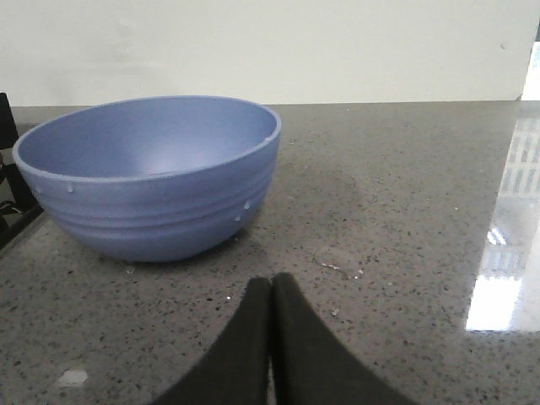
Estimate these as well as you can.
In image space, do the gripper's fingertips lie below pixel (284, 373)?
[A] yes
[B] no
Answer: [B] no
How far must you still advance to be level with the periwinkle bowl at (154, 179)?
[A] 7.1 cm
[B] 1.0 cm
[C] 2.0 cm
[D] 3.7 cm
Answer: [A] 7.1 cm
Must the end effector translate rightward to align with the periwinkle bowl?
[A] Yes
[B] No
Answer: [B] No
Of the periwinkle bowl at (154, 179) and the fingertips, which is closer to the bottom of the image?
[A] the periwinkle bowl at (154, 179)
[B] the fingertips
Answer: [B] the fingertips
